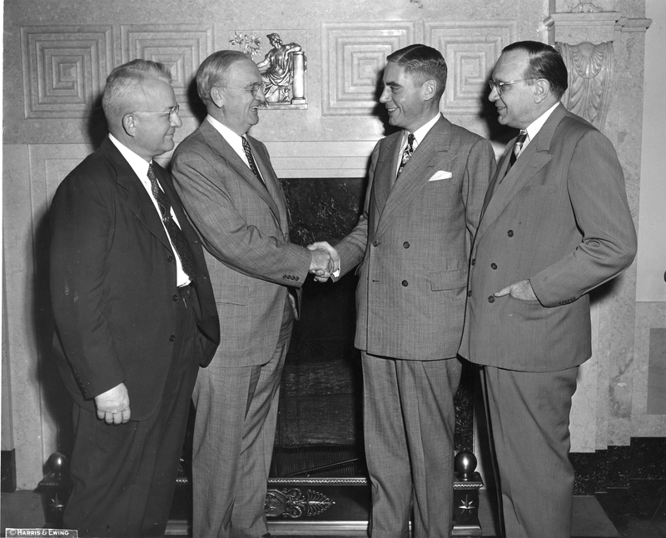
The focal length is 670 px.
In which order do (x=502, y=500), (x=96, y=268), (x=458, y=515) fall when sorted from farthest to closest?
(x=458, y=515) → (x=502, y=500) → (x=96, y=268)

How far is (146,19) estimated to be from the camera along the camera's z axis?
127 inches

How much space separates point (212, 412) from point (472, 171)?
137 cm

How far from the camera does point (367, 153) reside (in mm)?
3352

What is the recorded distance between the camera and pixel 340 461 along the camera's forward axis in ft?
11.4

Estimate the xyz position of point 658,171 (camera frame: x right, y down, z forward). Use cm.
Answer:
(160, -48, 330)

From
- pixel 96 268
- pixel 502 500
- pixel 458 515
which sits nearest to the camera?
pixel 96 268

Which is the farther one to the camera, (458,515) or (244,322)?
(458,515)

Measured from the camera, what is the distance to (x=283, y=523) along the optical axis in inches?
124

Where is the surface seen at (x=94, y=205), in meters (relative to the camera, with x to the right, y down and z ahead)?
(-0.75, -0.20, 2.10)

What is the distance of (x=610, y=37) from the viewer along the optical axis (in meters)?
3.04

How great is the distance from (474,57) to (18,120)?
2.25m

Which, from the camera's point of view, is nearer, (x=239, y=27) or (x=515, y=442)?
(x=515, y=442)

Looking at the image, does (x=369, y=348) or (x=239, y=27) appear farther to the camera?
(x=239, y=27)

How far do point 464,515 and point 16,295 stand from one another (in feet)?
8.05

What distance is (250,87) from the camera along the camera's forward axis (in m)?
2.62

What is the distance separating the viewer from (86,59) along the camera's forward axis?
3.26 meters

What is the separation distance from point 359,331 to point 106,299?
1.02 metres

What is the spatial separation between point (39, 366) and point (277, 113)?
1.77 m

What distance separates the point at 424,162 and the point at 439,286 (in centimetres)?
48

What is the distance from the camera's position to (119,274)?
2162mm

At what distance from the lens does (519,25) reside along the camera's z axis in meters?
3.19

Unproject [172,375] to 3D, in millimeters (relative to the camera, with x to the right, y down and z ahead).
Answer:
(-562, 372, 2354)
